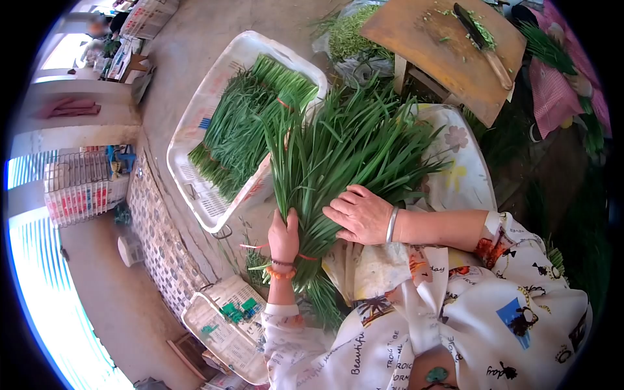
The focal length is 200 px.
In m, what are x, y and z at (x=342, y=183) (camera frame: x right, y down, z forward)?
(0.049, -0.025, 0.352)

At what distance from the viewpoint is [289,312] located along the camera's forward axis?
12.85 inches

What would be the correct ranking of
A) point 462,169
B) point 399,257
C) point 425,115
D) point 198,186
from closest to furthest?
1. point 399,257
2. point 462,169
3. point 425,115
4. point 198,186

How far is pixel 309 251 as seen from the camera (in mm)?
373

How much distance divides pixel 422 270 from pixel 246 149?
0.646 meters

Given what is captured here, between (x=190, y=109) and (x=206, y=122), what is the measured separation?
0.130 m

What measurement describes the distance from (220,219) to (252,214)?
424 mm

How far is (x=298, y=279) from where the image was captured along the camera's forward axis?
1.277ft

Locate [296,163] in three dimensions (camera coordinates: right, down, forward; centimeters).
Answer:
(-3.4, -6.6, 37.6)

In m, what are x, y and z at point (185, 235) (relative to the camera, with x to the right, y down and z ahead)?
(-1.022, 0.296, 1.316)

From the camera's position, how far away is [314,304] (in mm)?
951

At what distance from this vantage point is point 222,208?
31.41 inches

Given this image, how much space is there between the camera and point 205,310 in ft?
3.561

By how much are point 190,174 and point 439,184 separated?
3.129ft

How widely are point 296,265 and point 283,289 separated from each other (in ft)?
0.190

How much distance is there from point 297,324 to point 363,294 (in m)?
0.141

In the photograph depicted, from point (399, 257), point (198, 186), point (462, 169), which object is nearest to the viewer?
point (399, 257)

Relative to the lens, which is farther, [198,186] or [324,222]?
[198,186]

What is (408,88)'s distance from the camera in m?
0.670

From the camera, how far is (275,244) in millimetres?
350

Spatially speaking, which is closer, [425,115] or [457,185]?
[457,185]

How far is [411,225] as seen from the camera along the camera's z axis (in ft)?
0.853

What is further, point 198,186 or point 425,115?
point 198,186
